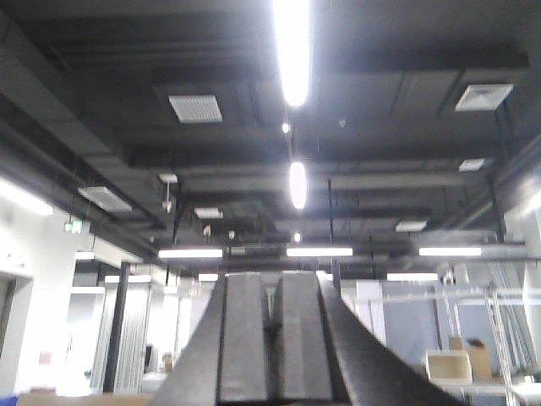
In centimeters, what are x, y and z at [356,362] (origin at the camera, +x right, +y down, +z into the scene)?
(1.6, 3.1, 7.6)

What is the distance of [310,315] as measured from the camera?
9.1cm

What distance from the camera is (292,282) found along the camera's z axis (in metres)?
0.097

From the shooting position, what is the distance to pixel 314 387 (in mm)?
77

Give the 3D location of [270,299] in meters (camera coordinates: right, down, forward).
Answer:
(0.000, 0.026, 0.097)

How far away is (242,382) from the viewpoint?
3.01 inches

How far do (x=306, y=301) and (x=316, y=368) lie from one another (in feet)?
0.054

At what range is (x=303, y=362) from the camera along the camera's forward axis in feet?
0.265

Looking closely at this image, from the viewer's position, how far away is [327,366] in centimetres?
8.1

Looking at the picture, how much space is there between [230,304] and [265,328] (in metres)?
0.010

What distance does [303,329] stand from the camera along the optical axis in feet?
0.287

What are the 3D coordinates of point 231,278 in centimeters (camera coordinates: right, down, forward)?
(-1.0, 2.2, 10.5)

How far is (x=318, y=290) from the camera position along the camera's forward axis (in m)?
0.097

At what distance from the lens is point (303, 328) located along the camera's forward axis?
0.088m
